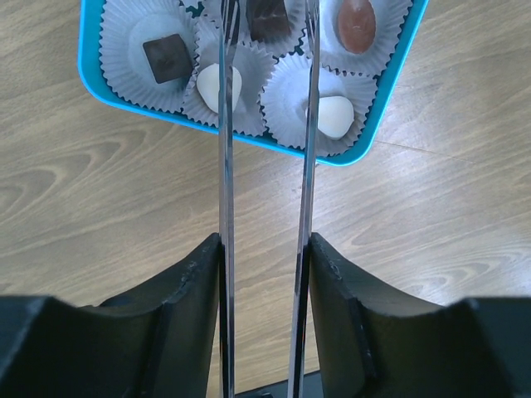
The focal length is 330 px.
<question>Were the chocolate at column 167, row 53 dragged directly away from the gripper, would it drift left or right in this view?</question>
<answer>Left</answer>
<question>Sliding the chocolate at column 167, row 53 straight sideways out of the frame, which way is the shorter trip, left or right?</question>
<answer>Left</answer>
